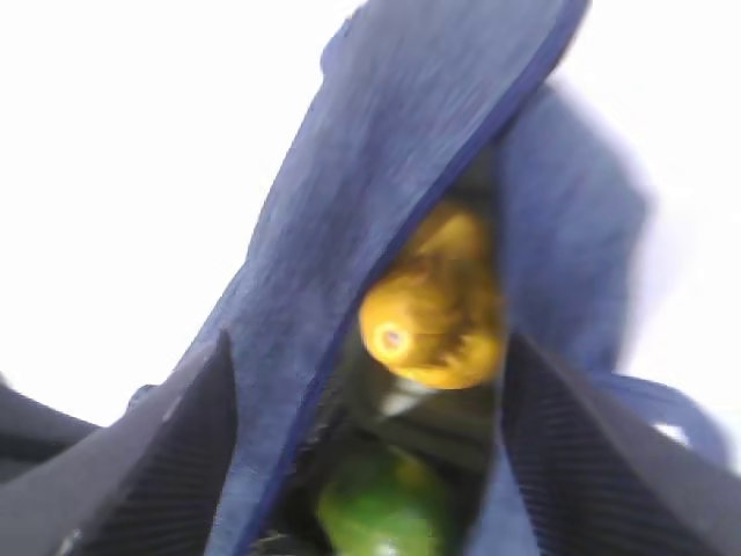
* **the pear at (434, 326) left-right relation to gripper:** right
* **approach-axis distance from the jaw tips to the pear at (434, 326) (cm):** 5
